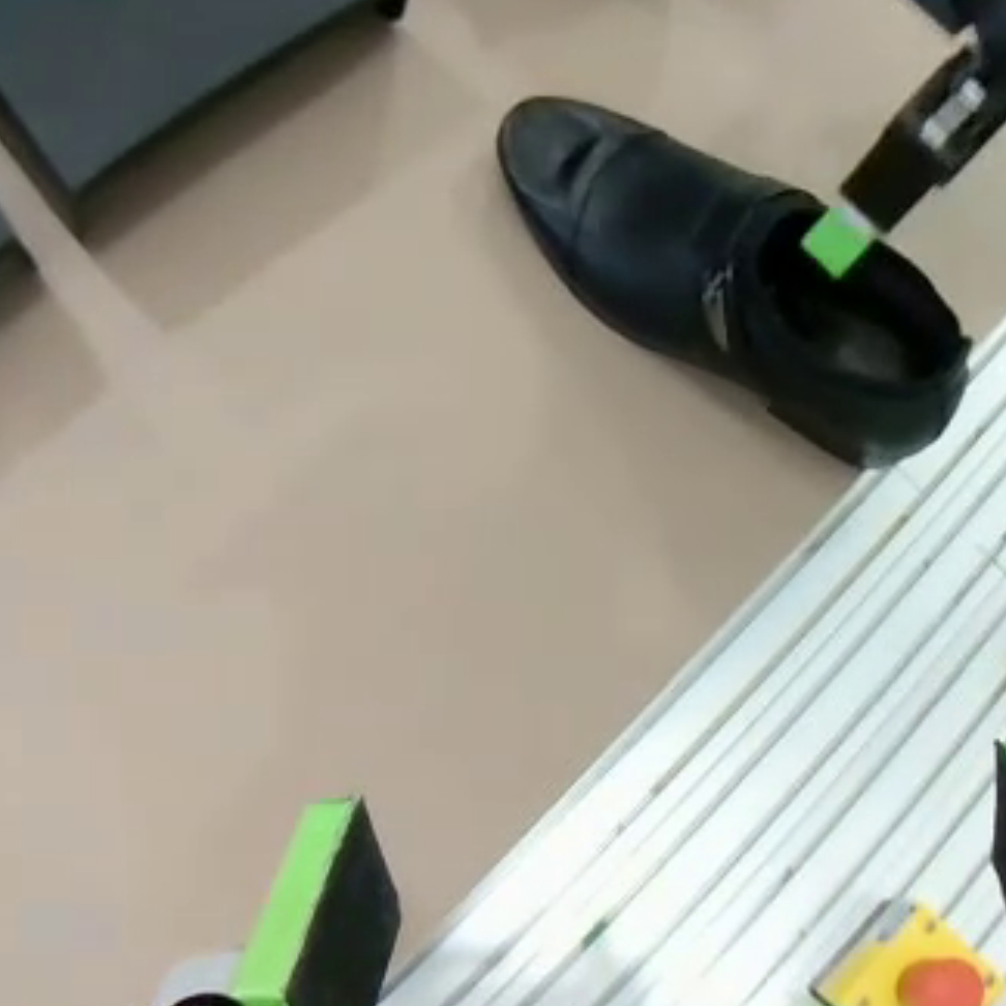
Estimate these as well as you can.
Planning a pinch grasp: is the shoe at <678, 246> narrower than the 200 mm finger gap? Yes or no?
yes

